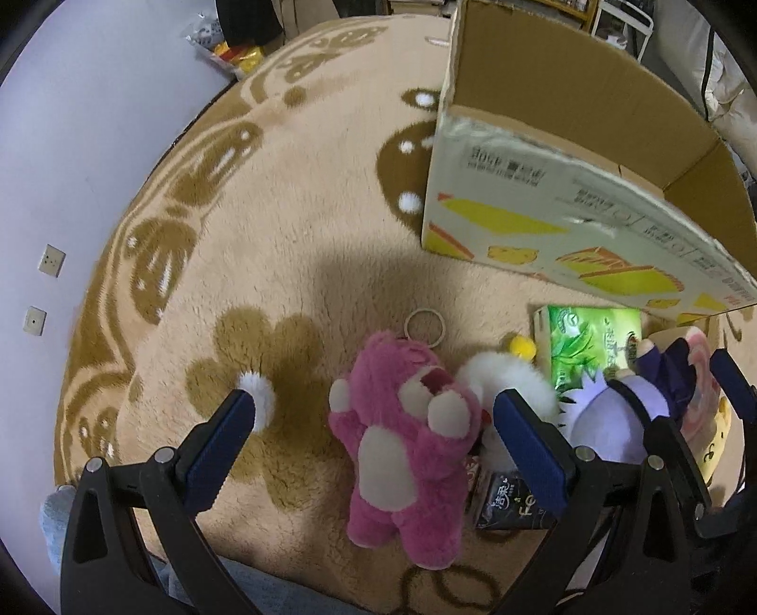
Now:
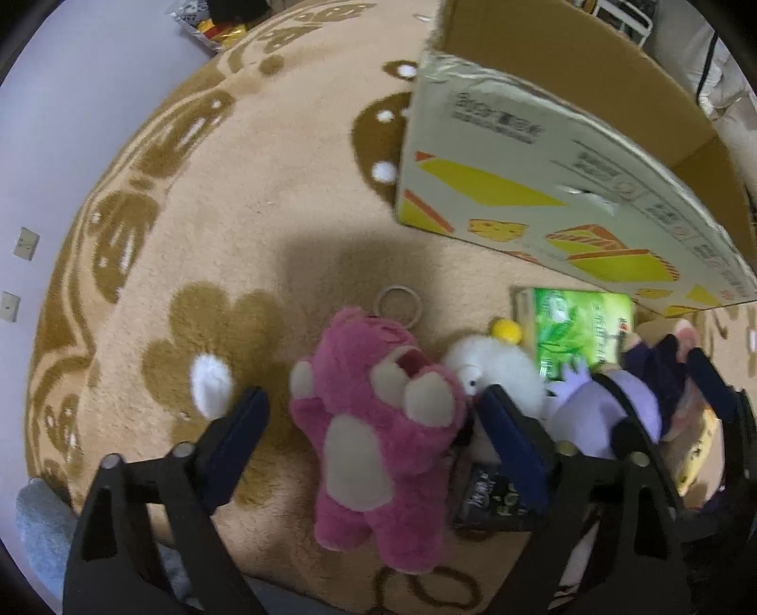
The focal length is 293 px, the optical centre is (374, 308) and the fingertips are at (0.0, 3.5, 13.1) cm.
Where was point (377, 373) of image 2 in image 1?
[404, 390]
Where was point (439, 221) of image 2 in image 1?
[460, 248]
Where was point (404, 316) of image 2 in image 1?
[430, 335]
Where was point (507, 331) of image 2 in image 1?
[523, 347]
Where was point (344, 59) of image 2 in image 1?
[363, 89]
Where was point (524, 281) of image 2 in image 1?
[540, 299]
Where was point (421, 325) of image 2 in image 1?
[445, 343]
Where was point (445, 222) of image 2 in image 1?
[466, 249]
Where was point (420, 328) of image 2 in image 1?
[444, 346]
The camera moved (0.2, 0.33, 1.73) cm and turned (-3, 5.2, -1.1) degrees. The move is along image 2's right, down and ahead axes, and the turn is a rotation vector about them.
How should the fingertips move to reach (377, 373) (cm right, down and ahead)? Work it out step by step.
In image 1: (404, 390)
Lens distortion: small
With the camera's turn undone = (404, 390) rotated by (3, -5.2, 1.1) degrees = (376, 374)
Shift in x = 376 - 377 = -1 px, too small to triangulate
Estimated depth ~ 10.3 cm
Right of the camera = (x - centre x) * depth / focal length = (377 - 374) * 10.3 / 293 = 0.1 cm
Down from the camera = (y - centre y) * depth / focal length = (373 - 308) * 10.3 / 293 = 2.3 cm
Offset = (right, down, depth) - fingertips = (0.1, 2.3, 10.3) - (0.0, 3.5, 13.1) = (0.1, -1.2, -2.8) cm
Would the fingertips close on that exact spot? no
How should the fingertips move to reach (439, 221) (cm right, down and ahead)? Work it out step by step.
In image 1: (460, 248)
Lens distortion: too large to triangulate
Estimated depth ~ 14.0 cm
Right of the camera ~ 3.2 cm
Down from the camera ~ -4.4 cm
Offset = (right, down, depth) - fingertips = (3.2, -4.4, 14.0) - (0.0, 3.5, 13.1) = (3.2, -7.9, 0.9) cm
Would the fingertips close on that exact spot? no
